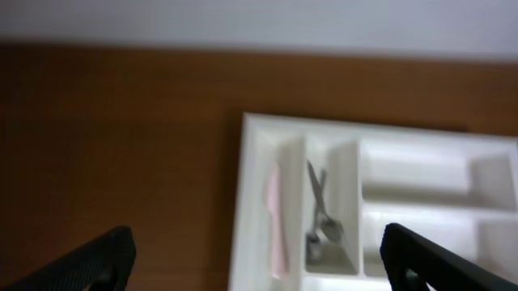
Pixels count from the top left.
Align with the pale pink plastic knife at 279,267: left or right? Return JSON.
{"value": "right"}
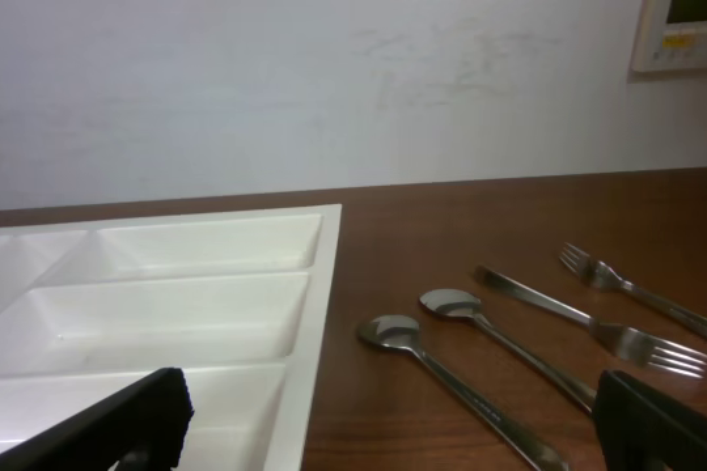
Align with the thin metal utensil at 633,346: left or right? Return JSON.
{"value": "right"}
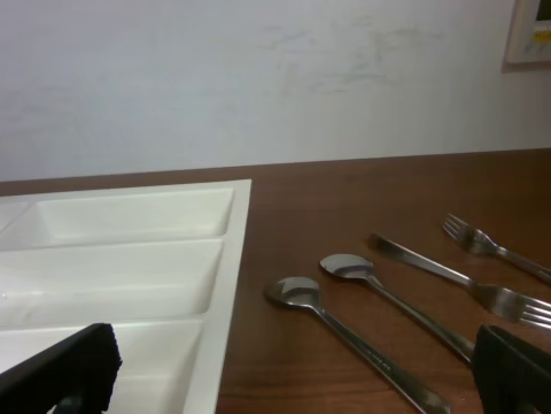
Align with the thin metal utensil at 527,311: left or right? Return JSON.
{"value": "right"}
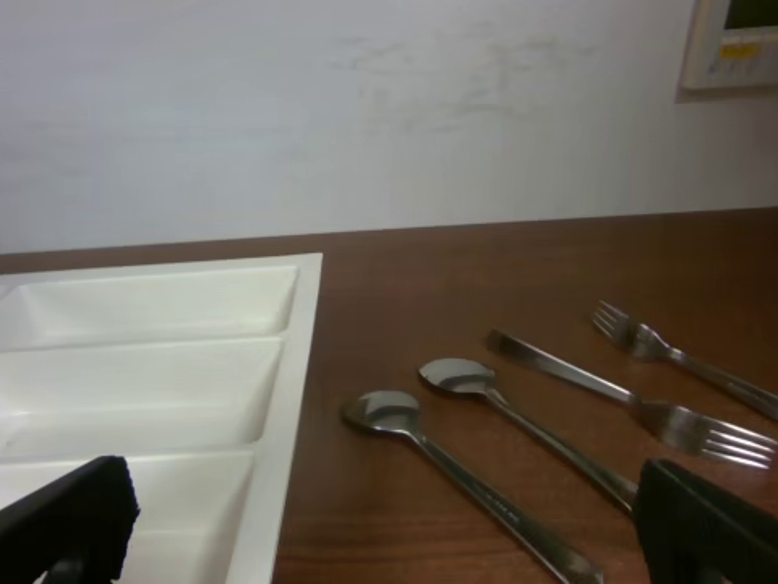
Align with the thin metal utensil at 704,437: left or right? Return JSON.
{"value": "right"}
